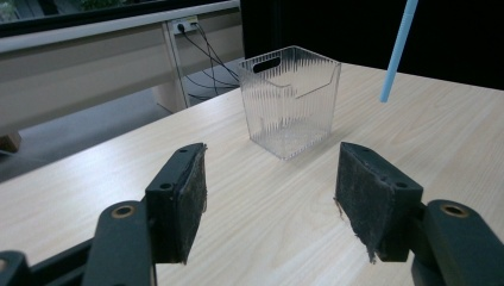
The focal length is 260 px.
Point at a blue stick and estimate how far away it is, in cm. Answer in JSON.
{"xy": [391, 74], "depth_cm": 23.2}
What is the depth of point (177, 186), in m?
0.07
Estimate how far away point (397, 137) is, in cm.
36.3
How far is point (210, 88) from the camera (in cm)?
211.9
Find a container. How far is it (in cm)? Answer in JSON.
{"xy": [289, 78], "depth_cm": 39.2}
